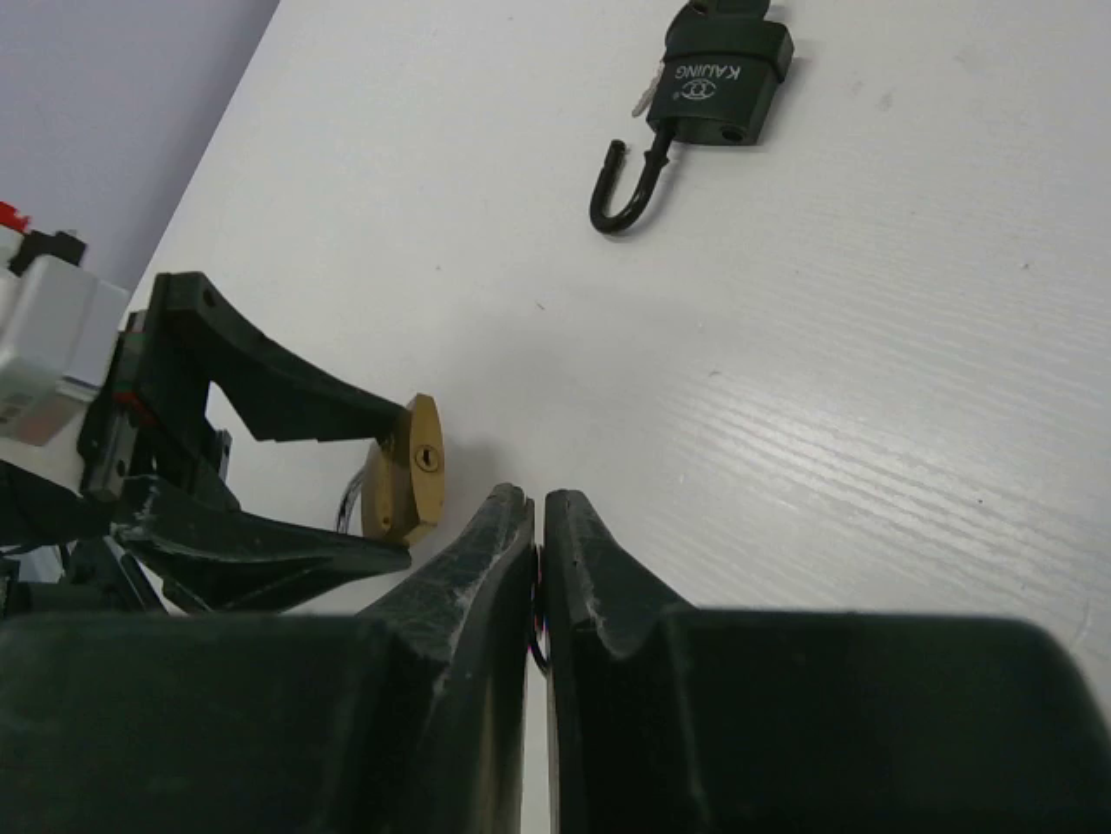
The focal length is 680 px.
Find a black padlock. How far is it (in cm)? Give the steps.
Pixel: (726, 59)
Endpoints: (651, 99), (742, 145)
Size in pixels = sqrt((742 - 651)^2 + (145 - 99)^2) = 102 px
True size ≈ 4.9 cm
Distance from the camera = focal length * true size / size in pixels = 680 * 4.9 / 102 = 32.7 cm
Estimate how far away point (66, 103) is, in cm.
61.3
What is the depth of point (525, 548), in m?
0.10
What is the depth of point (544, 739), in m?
0.29
